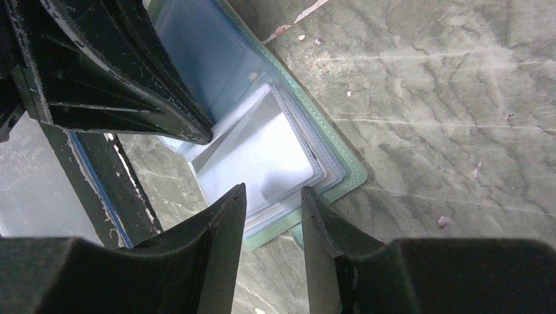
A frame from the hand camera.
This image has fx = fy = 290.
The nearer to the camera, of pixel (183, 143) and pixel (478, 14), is pixel (478, 14).
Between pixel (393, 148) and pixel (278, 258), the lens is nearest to pixel (393, 148).
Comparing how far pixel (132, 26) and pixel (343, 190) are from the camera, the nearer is pixel (132, 26).
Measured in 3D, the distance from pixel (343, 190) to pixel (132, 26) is 0.126 m.
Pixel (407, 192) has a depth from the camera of 0.137 m.
